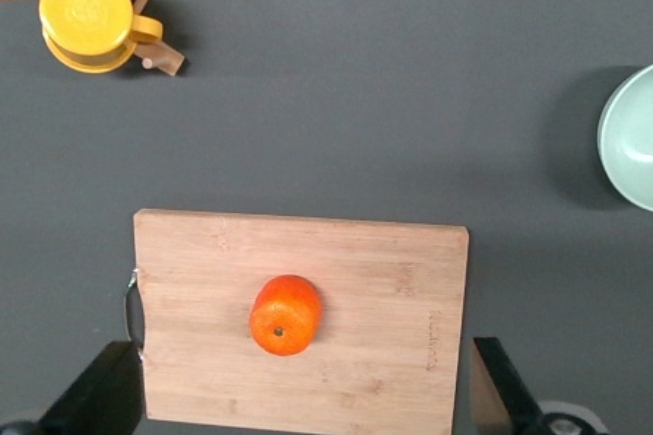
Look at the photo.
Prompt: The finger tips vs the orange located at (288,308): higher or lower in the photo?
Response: Lower

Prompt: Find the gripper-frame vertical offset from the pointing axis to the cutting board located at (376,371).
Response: Down by 190 mm

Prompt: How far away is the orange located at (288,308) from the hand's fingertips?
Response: 362 mm

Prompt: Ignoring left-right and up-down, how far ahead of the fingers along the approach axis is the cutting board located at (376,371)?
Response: 403 mm

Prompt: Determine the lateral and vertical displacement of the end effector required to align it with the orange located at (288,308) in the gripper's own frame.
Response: Left by 40 mm, down by 102 mm

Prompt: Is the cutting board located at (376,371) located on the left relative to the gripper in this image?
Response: No

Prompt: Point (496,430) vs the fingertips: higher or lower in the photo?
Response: Lower

